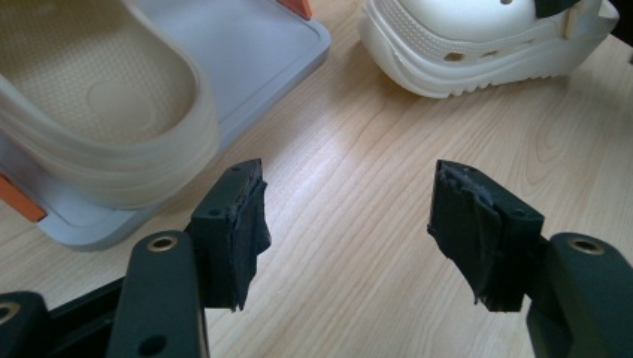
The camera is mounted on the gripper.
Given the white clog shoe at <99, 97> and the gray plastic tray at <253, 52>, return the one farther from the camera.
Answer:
the gray plastic tray
